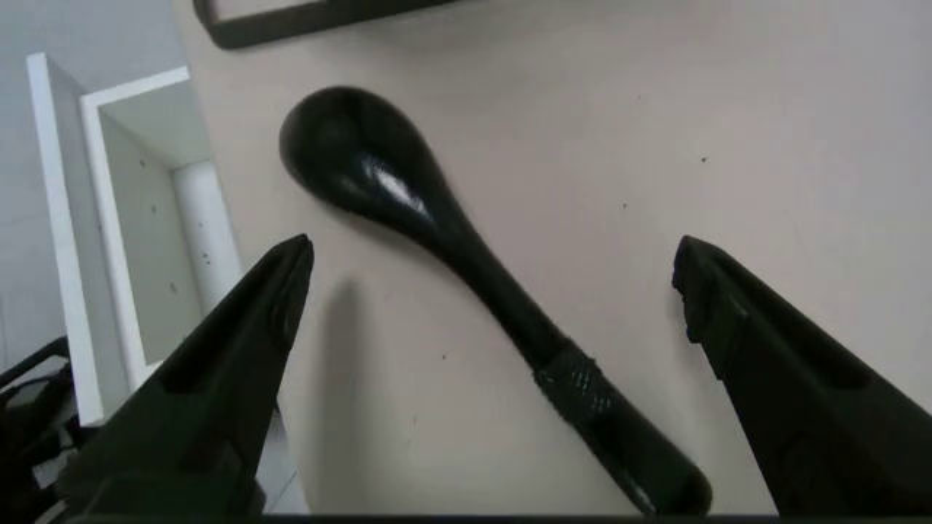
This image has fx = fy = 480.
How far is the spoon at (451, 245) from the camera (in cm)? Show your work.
Physical size ≈ 15.8 cm
Edges: (301, 101), (711, 493)
Apparent size = √((711 - 301)² + (493 - 101)²) = 567 px
Distance = focal length · physical size / apparent size = 480 · 15.8 / 567 = 13.4 cm
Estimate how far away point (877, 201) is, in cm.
15.5
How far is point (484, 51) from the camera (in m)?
0.171
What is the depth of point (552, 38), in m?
0.173
